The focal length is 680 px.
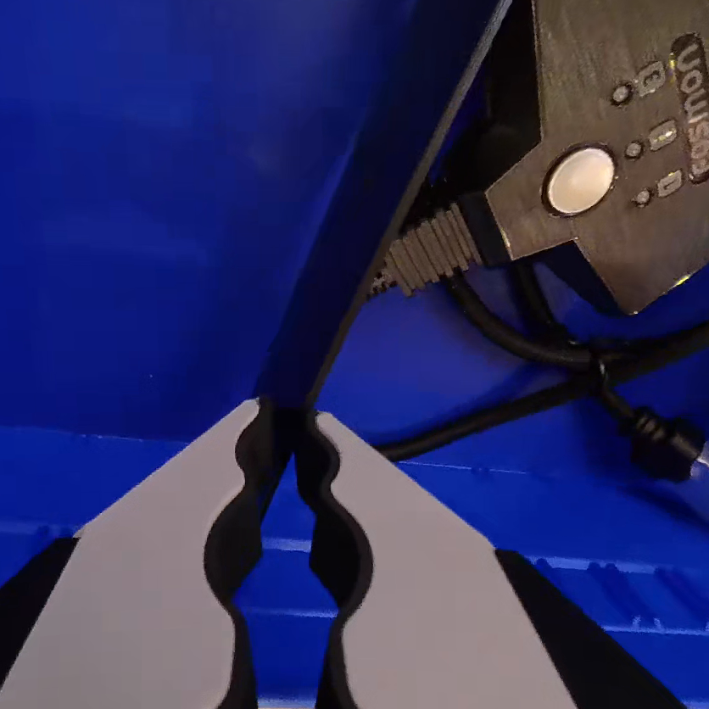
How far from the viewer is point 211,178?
0.20 metres

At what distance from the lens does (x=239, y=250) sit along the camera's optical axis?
0.675 ft

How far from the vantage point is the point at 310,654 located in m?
0.15

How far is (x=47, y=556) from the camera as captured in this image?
0.277 ft

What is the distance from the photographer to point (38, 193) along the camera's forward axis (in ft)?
0.62

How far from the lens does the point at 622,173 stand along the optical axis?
0.578ft

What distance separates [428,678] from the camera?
0.233ft

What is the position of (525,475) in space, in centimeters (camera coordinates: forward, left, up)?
(25.0, -6.0, -4.6)

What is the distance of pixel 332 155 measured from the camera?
204 mm

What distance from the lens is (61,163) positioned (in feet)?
0.61
